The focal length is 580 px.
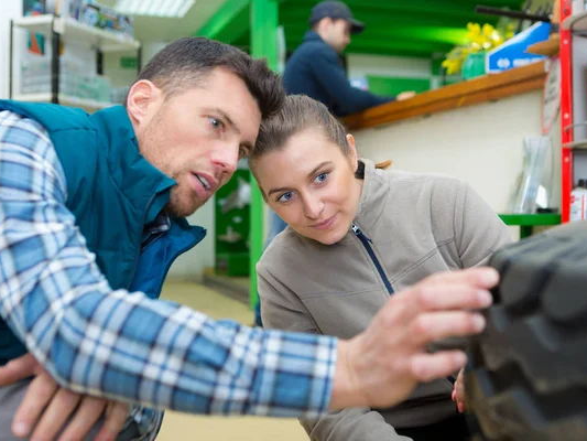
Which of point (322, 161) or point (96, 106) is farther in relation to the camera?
point (96, 106)

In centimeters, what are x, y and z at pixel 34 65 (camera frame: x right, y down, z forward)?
(-181, -108, 399)

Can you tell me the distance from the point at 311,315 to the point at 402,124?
71.5 inches

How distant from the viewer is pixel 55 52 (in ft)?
12.8

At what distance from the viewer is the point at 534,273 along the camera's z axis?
471 millimetres

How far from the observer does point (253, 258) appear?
184 inches

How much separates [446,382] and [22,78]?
147 inches

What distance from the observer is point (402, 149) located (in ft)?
9.65

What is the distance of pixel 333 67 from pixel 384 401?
2.64m

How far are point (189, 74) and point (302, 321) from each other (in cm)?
61

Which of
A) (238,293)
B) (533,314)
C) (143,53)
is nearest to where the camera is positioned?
(533,314)

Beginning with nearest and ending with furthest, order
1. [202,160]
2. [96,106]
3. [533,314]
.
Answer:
[533,314] → [202,160] → [96,106]

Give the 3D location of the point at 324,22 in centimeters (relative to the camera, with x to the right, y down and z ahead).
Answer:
(18, -116, 337)

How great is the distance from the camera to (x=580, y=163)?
6.38 feet

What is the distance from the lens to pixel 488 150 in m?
2.43

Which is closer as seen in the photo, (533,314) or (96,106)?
(533,314)

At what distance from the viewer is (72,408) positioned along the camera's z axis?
0.66 meters

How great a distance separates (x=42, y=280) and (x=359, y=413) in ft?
2.37

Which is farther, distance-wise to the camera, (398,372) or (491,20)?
(491,20)

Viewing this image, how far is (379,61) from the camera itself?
25.6 feet

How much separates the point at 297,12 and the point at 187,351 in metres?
5.17

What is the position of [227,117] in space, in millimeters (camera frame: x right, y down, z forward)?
(-124, -194, 1080)

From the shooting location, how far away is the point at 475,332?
0.53 m
